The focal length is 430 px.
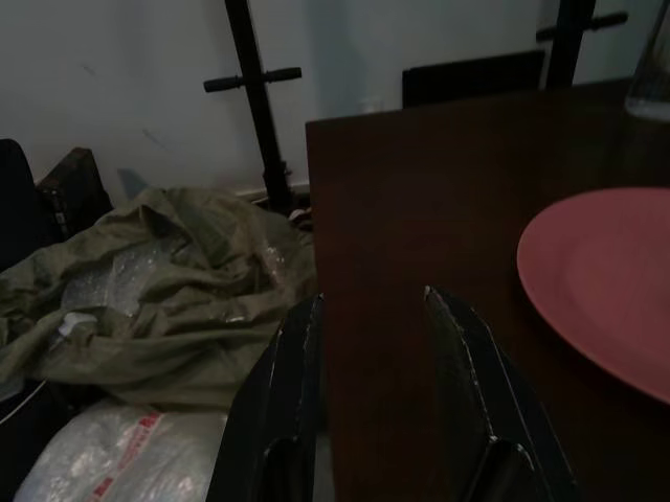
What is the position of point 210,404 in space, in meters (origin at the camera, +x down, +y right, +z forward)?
(0.286, -0.239, 0.804)

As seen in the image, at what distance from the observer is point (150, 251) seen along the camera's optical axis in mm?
930

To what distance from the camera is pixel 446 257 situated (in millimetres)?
367

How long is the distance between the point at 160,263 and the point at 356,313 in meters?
0.692

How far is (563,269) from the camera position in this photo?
334mm

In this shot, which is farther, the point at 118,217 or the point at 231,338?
the point at 118,217

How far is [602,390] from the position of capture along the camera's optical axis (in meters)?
0.257

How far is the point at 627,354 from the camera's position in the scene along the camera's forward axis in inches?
10.21

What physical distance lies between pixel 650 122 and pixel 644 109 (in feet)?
0.075

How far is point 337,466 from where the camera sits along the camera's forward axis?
0.808 feet

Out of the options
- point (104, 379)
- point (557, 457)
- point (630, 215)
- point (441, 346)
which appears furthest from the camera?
point (104, 379)

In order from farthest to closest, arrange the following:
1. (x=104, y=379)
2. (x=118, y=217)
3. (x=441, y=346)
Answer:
1. (x=118, y=217)
2. (x=104, y=379)
3. (x=441, y=346)

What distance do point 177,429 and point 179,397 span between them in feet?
0.193

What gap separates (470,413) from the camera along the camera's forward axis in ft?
0.242

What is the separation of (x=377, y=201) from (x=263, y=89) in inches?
34.28

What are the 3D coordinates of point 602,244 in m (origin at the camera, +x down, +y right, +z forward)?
(-0.007, 0.218, 0.350)

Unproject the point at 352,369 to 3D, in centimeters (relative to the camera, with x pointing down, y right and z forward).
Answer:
(8.0, 1.0, 29.3)

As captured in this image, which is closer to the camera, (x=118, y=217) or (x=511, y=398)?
(x=511, y=398)

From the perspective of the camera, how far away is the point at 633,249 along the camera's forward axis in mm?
339

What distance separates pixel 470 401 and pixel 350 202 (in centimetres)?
39.1

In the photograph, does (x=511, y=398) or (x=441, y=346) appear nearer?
(x=511, y=398)

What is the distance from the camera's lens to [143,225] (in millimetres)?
938

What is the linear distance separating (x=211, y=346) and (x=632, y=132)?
0.714 m
